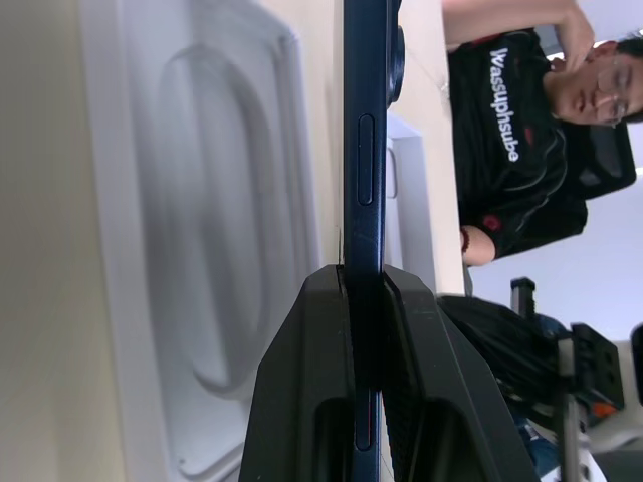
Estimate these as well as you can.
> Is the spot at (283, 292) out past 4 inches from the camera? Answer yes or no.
yes
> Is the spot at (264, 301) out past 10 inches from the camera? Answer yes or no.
no
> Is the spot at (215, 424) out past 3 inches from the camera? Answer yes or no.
yes
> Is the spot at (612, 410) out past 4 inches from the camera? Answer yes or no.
yes
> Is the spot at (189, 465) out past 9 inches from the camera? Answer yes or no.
no
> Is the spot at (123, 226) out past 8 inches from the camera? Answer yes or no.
no
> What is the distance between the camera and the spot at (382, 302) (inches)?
3.3 inches
